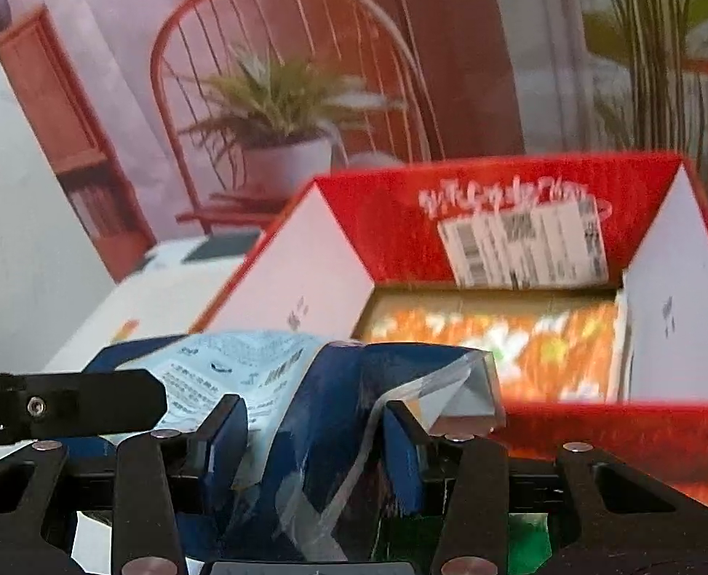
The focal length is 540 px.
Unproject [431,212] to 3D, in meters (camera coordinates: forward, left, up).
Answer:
(0.438, -0.063, 0.061)

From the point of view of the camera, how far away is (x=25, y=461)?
2.97 inches

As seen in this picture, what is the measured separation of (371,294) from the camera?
19.81 inches

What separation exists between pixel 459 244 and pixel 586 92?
0.992 ft

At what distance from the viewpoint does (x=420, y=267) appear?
47.7 cm

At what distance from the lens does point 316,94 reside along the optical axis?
696 millimetres

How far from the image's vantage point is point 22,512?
0.061 meters

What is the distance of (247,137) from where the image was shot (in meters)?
0.776

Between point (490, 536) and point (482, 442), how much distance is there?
1.16 inches

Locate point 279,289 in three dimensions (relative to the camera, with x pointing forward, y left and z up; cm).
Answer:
(39.6, 5.5, -0.1)

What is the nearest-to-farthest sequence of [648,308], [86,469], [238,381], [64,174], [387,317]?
[86,469], [238,381], [648,308], [387,317], [64,174]

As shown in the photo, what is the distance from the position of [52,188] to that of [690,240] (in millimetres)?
1242

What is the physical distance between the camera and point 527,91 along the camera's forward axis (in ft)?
1.988

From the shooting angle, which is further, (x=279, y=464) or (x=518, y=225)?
(x=518, y=225)

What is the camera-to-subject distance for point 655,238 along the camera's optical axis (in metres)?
0.358

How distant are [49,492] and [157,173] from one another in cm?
88.6

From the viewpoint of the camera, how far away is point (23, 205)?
1.095 meters

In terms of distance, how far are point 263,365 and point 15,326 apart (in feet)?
4.296

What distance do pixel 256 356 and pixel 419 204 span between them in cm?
30.6

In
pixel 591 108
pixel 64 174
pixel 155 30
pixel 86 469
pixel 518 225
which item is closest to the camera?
pixel 86 469

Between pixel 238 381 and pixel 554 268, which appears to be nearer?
pixel 238 381

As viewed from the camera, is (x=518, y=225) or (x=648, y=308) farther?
(x=518, y=225)

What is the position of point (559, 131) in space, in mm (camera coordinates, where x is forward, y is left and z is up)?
(624, -256, 191)
